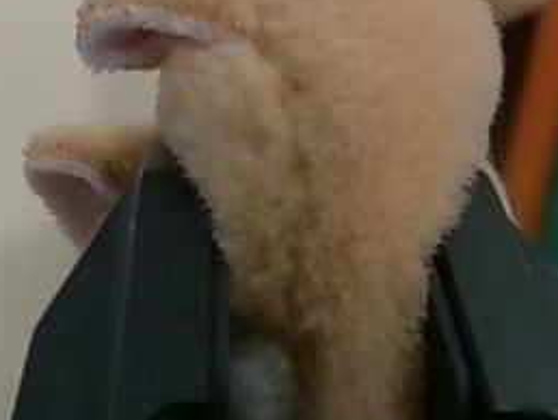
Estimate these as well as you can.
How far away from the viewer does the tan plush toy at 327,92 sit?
7.0 cm

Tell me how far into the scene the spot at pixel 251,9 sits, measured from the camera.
7.4 cm

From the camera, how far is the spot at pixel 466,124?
7.3 cm

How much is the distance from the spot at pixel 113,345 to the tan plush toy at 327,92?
2.6 cm

